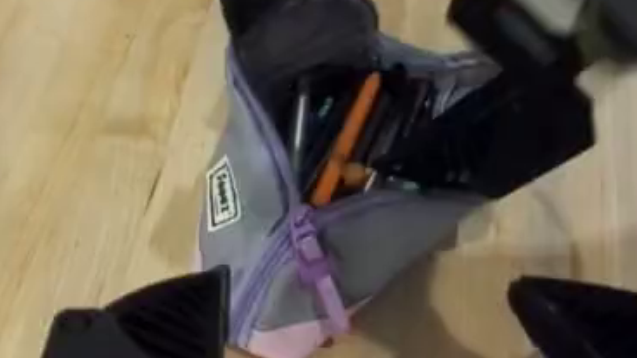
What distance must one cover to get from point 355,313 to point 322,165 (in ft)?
0.289

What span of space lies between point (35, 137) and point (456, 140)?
0.863ft

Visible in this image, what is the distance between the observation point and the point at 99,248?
35.8cm

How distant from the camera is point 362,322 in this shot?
0.359 m

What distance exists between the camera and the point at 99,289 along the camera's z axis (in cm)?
34.5

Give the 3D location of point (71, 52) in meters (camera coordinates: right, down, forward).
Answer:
(-0.171, -0.088, 0.429)

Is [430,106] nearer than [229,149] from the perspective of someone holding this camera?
No

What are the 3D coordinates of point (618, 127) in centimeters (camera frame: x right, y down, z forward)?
(19.5, -3.2, 45.3)

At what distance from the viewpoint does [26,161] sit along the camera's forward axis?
15.01 inches

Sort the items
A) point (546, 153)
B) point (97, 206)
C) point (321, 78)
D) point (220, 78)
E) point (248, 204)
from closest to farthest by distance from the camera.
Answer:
point (546, 153) < point (248, 204) < point (97, 206) < point (321, 78) < point (220, 78)

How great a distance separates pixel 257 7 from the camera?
28.9 centimetres

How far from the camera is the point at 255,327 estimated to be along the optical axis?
31.1cm

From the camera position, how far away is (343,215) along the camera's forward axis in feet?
0.961

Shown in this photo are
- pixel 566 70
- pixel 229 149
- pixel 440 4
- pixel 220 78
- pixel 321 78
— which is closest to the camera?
pixel 566 70

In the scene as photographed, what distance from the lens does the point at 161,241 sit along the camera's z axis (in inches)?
14.41

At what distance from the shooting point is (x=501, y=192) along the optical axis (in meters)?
0.297

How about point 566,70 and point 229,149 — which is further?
point 229,149

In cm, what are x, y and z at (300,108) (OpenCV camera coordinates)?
(-1.2, -4.2, 38.7)

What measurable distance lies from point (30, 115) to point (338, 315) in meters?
0.245

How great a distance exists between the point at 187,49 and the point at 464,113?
0.756 feet

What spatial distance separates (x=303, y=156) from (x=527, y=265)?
0.483 feet

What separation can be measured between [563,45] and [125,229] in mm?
248

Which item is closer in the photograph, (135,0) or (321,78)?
(321,78)
